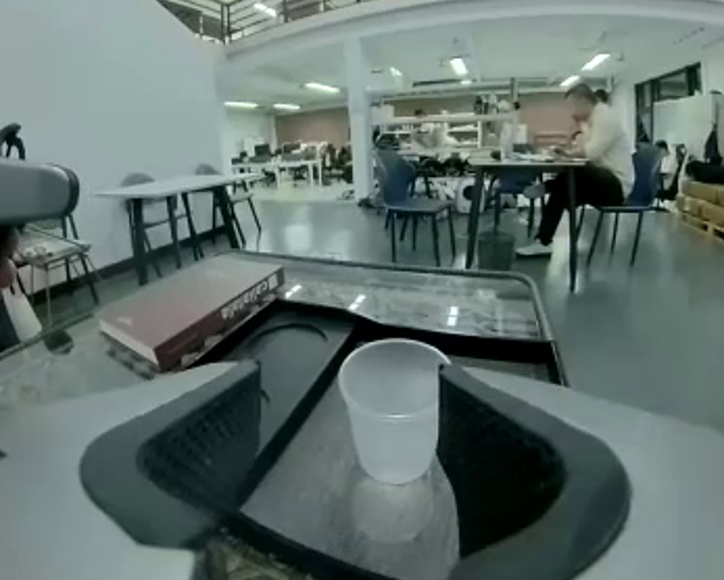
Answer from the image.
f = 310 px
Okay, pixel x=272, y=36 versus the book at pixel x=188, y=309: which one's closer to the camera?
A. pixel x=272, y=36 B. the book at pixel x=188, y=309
B.
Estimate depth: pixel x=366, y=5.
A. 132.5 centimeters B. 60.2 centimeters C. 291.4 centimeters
C.
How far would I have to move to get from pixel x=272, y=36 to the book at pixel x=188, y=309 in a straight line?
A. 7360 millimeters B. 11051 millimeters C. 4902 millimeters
C.
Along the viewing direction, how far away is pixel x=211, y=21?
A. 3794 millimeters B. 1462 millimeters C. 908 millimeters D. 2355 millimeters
A.
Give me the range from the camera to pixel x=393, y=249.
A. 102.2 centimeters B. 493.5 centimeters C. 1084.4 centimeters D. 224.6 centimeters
D.
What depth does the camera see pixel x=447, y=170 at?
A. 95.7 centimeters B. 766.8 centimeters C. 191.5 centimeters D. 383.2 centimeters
D.
